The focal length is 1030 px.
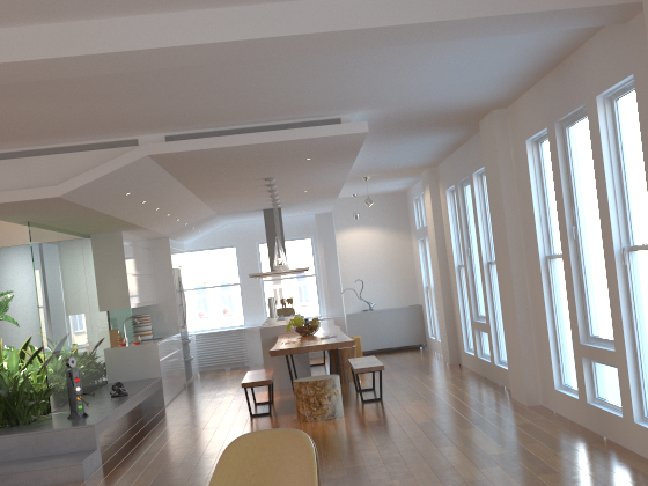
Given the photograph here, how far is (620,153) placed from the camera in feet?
21.4

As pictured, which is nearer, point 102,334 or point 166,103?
point 166,103

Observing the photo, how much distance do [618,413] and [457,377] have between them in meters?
5.33

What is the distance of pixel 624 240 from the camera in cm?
653

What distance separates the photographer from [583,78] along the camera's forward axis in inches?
268

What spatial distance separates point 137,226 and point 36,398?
11.7 ft

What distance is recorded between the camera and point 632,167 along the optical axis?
6365 mm

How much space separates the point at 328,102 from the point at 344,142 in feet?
3.64

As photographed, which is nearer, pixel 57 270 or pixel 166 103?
pixel 166 103

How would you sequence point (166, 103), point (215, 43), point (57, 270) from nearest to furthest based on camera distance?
1. point (215, 43)
2. point (166, 103)
3. point (57, 270)

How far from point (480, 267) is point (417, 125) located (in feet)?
7.81

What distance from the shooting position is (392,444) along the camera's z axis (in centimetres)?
804

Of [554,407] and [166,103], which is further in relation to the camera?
[554,407]

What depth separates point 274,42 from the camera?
5.43 metres

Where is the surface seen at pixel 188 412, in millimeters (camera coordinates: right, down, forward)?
(-1586, 1987, 12095)

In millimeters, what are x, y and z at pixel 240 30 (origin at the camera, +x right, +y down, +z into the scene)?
(-424, -1082, 5308)

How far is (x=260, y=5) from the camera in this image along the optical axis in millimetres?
5319

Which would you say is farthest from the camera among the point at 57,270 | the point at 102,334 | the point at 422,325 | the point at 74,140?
the point at 422,325

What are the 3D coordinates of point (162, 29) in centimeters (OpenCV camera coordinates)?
(-81, -108, 530)

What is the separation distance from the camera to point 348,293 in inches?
701

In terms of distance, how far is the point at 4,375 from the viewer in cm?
1007

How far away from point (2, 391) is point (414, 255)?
9483 mm

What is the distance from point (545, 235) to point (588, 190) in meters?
1.40
